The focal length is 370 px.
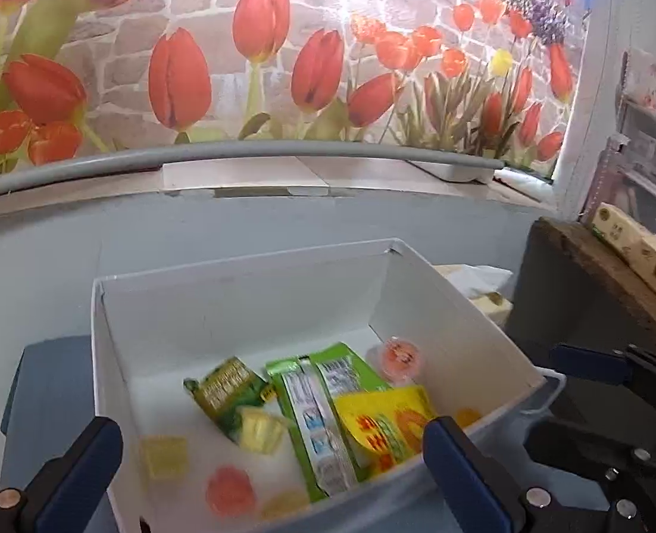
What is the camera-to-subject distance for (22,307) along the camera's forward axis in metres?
0.335

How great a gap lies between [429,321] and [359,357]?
0.087 m

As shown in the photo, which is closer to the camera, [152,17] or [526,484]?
[152,17]

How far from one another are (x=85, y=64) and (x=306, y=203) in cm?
29.6

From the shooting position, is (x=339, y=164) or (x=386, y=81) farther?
(x=339, y=164)

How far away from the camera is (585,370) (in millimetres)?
182

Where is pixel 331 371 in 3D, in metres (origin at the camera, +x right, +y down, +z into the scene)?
(0.004, 0.091, 0.312)

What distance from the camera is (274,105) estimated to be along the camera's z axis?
0.357 meters

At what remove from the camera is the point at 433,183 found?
0.570 meters

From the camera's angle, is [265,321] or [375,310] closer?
[265,321]

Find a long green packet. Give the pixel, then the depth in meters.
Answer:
[318,426], 0.273 meters

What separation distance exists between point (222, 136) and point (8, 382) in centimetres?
47.2

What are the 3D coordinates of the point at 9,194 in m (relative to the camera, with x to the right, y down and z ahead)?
(-0.376, -0.104, 0.312)

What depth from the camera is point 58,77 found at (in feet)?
0.750

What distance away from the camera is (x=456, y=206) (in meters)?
0.548

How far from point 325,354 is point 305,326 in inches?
1.44

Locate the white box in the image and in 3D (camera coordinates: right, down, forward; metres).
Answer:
(222, 312), at (-0.091, 0.040, 0.305)

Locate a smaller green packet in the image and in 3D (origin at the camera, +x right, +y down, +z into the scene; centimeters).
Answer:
(225,387), at (-8.5, 10.2, 28.8)

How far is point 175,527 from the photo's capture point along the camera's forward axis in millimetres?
192

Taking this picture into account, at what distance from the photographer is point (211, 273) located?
0.925ft
